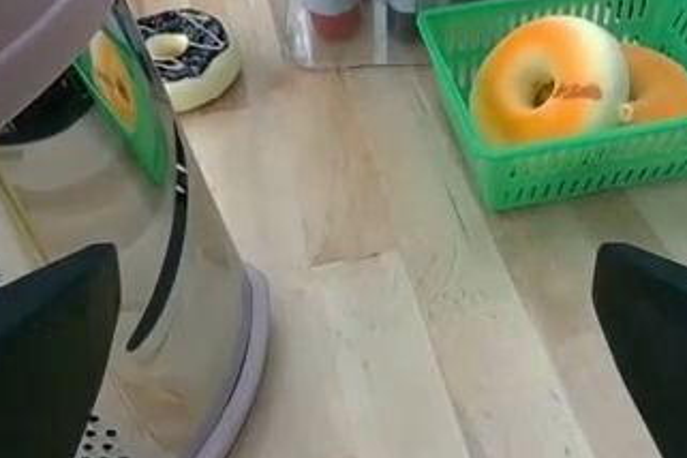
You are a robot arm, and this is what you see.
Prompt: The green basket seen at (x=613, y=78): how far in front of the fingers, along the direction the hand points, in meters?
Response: 0.212 meters

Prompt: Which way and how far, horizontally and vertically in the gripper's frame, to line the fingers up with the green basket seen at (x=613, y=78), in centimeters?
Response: Right by 13.4 centimeters and down by 2.3 centimeters

